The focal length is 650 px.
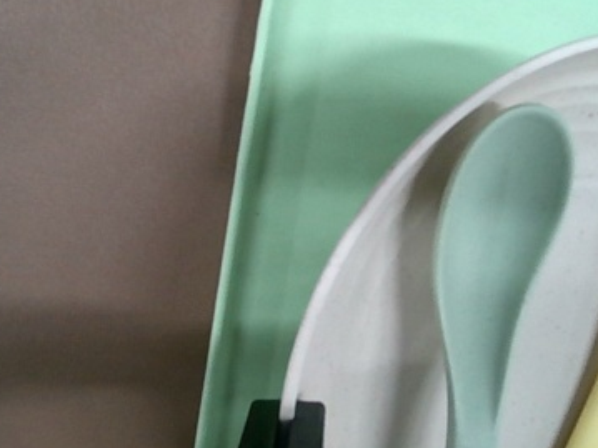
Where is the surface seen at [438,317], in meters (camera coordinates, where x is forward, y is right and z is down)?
(0.165, 0.036, 0.024)

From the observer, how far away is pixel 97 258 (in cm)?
20.9

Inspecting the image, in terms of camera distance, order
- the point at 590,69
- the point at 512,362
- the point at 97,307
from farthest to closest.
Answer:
1. the point at 97,307
2. the point at 512,362
3. the point at 590,69

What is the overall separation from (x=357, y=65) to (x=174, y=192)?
7.2 centimetres

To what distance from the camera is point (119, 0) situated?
0.636ft

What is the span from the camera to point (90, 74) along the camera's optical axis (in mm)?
197

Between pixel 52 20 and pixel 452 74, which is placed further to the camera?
pixel 452 74

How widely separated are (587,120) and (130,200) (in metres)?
0.137

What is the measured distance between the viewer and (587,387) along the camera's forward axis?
197 mm

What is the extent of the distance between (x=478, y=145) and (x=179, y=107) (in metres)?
0.096

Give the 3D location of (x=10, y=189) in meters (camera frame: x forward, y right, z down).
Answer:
(0.199, -0.087, -0.011)

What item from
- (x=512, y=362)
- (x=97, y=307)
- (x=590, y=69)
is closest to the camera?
(x=590, y=69)

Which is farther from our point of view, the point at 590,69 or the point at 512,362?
the point at 512,362

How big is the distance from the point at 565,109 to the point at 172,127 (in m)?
0.116

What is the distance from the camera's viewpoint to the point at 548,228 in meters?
0.165

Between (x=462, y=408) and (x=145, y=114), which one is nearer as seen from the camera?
(x=462, y=408)

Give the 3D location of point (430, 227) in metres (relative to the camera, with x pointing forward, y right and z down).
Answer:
(0.167, 0.034, 0.001)

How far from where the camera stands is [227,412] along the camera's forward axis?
0.223 meters

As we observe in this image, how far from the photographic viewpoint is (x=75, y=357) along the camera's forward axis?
0.214 meters

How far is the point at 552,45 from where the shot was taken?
0.737ft

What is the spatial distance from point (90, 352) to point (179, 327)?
0.029m

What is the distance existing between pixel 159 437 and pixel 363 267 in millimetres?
110

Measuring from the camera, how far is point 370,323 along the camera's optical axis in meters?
0.168
